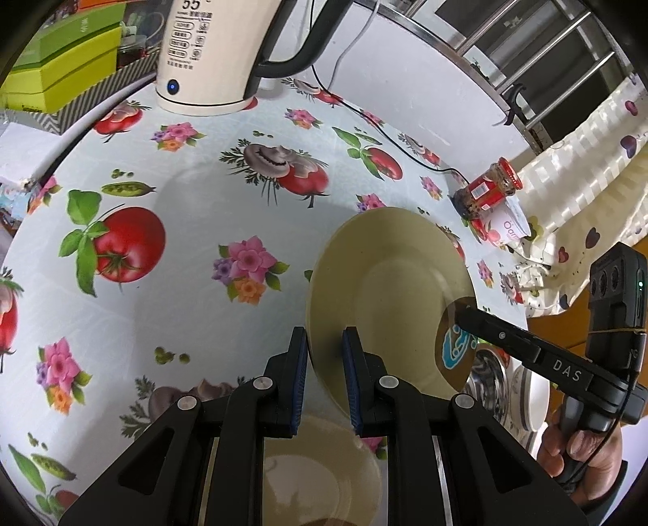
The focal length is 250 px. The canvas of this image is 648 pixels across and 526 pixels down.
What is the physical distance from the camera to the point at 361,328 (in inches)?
5.66

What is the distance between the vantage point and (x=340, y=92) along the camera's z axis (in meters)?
0.465

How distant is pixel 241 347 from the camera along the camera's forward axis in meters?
0.164

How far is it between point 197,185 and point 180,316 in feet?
0.387

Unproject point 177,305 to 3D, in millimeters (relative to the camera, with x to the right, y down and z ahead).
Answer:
(-102, 24, 154)

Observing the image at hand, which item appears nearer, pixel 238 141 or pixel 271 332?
pixel 271 332

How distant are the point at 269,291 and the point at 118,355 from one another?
0.127m

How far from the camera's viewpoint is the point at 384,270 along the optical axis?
160mm

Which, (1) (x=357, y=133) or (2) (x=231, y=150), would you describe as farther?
(1) (x=357, y=133)

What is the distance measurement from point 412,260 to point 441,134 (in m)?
0.536

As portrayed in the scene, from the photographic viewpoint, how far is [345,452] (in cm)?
14.9

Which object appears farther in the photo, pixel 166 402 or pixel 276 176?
pixel 276 176

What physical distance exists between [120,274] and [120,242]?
0.088 ft

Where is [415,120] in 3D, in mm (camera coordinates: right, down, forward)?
(226, -369, 495)

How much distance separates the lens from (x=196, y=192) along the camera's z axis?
193mm

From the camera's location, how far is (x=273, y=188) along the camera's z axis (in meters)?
0.232

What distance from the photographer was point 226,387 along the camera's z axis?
148 mm

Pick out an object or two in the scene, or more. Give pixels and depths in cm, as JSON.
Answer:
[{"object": "pale yellow-green plate", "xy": [389, 283], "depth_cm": 16.0}]
